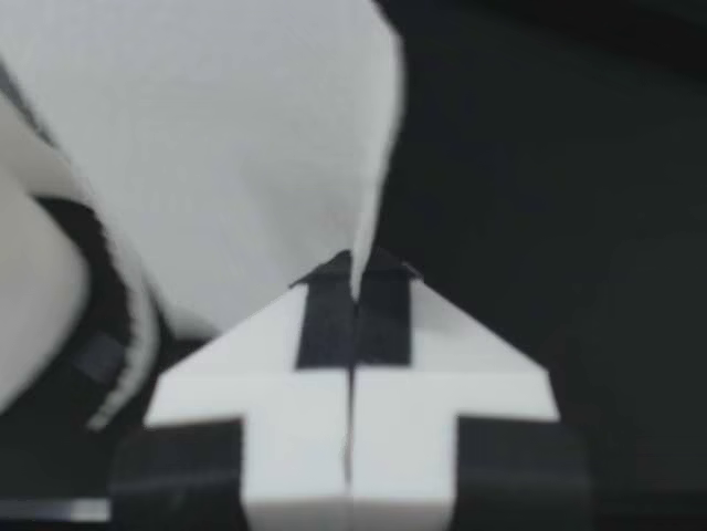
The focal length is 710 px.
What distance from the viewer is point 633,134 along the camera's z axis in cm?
36.3

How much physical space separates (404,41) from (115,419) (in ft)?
0.868

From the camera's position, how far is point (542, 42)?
40.4 centimetres

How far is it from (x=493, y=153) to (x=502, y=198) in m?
0.031

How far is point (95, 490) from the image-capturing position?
306 millimetres

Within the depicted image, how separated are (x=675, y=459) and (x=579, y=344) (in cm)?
5.9

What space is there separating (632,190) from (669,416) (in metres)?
0.115

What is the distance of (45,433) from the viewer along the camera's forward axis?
32.2 centimetres

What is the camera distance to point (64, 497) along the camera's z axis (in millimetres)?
306

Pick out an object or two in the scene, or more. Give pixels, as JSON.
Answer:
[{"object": "sheet", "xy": [222, 133]}]

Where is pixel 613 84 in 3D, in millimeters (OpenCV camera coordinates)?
(143, -104, 382)

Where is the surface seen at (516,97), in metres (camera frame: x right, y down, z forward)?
(0.092, -0.099, 0.391)

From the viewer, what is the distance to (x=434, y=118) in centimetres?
38.8

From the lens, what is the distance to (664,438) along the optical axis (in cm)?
28.3

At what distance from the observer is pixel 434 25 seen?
16.54 inches

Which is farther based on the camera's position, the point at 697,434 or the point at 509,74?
the point at 509,74
